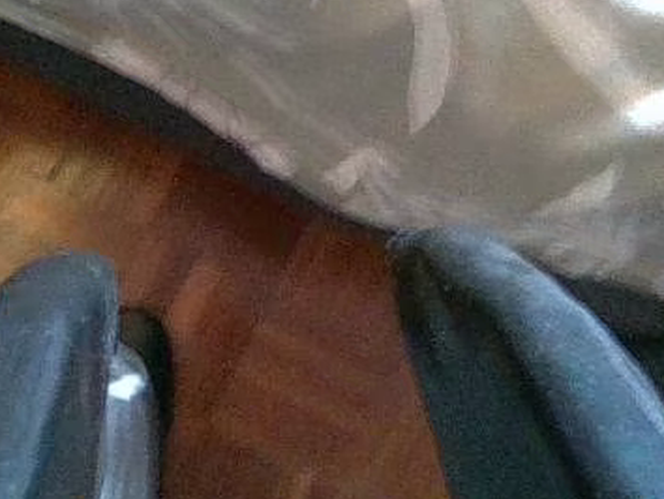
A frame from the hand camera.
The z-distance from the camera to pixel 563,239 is 42.9cm.
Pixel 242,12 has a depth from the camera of 36.0cm.
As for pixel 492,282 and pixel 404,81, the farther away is pixel 404,81.
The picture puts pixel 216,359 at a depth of 69.2cm.
